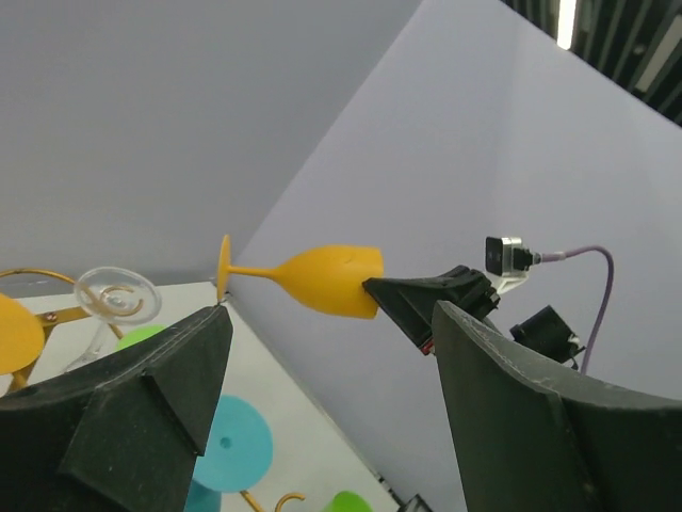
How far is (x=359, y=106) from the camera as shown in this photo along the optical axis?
99.8 cm

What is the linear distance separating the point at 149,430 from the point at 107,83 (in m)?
0.636

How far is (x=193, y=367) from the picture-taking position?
4.38 inches

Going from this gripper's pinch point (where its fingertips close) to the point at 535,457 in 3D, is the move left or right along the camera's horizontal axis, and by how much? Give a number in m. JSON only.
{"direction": "right", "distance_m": 0.036}

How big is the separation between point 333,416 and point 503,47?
91.8 cm

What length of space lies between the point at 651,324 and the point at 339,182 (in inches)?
28.01

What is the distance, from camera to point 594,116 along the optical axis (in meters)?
0.803

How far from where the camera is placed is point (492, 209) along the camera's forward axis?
879 mm

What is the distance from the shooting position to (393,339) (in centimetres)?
96.6

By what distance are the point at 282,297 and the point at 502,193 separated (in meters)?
0.592

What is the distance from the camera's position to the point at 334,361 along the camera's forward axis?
1.031 m

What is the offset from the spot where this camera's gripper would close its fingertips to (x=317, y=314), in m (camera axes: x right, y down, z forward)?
(-0.067, 0.120, 0.904)

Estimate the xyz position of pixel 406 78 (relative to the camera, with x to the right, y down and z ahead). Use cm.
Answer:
(13.9, -41.4, 94.6)

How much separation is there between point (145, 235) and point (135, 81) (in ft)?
1.094

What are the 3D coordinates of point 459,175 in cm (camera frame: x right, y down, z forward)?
(24.8, -18.4, 90.6)

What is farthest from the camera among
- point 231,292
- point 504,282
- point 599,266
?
point 231,292

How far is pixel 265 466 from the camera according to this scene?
312mm

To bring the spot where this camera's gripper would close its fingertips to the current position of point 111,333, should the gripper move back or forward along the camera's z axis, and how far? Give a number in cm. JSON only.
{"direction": "forward", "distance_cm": 22.1}

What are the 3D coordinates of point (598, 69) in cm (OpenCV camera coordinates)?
(193.9, -145.8, 316.2)

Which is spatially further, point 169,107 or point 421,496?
point 421,496

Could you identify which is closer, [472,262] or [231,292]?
[472,262]

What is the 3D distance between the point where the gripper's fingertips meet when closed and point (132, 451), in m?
0.081

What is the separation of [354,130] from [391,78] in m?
0.145

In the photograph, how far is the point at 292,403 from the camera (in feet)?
3.016

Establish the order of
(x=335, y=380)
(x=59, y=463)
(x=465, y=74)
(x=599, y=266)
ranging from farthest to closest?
(x=335, y=380) > (x=465, y=74) > (x=599, y=266) > (x=59, y=463)

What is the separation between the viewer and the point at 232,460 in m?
0.303

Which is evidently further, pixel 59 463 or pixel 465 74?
pixel 465 74
